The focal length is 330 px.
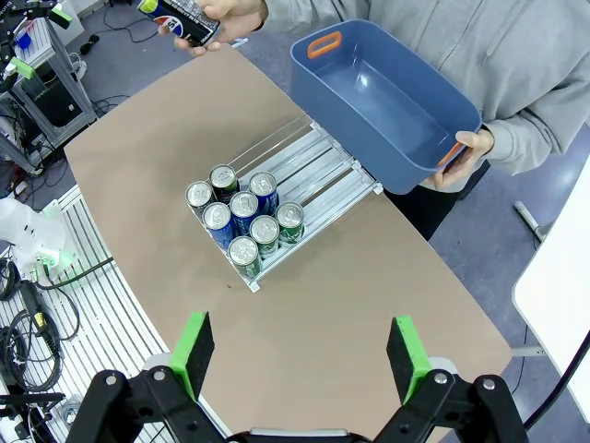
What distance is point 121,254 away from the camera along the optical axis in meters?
0.697

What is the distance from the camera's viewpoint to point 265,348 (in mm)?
646

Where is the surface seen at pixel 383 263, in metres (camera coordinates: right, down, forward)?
(0.197, 0.072, 0.709)

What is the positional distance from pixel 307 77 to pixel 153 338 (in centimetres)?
69.7

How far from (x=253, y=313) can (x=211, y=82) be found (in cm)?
63.5

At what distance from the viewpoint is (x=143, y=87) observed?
1914 millimetres

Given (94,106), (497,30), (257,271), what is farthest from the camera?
(94,106)

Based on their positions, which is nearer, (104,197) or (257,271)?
(257,271)

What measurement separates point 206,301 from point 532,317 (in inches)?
31.68

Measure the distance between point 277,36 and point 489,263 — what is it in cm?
203.0

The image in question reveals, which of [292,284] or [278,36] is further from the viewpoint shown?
[278,36]

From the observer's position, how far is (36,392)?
0.672 m

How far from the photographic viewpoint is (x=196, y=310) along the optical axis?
665 mm

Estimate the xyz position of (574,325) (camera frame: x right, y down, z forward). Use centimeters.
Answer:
(79.6, 26.9, 66.9)

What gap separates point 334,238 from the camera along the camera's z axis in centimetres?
72.2

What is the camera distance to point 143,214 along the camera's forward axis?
72.8 centimetres

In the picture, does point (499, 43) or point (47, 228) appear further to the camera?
point (47, 228)

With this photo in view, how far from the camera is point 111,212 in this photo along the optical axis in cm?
72.7

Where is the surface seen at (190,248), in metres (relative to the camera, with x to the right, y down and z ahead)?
(-0.229, 0.040, 0.706)

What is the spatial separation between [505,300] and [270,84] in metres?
1.678

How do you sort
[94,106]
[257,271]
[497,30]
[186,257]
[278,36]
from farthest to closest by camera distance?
1. [278,36]
2. [94,106]
3. [186,257]
4. [257,271]
5. [497,30]

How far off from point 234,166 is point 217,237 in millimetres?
226

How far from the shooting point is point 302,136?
0.799 metres
